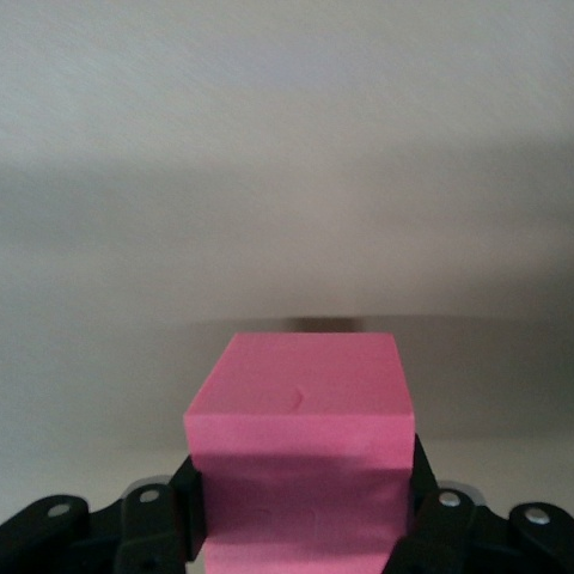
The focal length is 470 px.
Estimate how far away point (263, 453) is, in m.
0.118
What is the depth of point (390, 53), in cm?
16.5
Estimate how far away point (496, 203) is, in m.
0.183
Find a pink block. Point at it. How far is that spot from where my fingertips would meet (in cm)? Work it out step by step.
Where the fingertips would meet: pixel (311, 467), depth ≈ 16.4 cm
Pink block: pixel (301, 417), depth ≈ 11.5 cm
Forward = object depth - fingertip depth = 11.5 - 16.4 = -4.9 cm
Right of the fingertips ≈ 0.1 cm
Down from the fingertips ≈ -3.1 cm
Straight-line distance = √(forward² + right² + down²) = √((-4.9)² + 0.1² + (-3.1)²) = 5.8 cm
